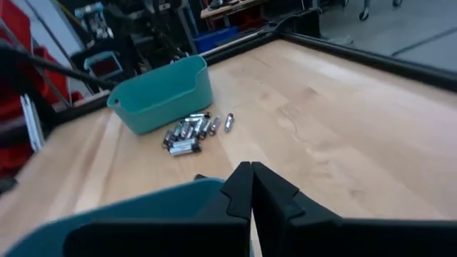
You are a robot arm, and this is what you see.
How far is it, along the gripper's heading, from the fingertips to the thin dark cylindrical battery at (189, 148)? ~229 mm
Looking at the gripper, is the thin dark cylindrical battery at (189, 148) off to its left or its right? left
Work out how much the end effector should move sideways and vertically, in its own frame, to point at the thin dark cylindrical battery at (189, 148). left: 74 mm / down: 97 mm
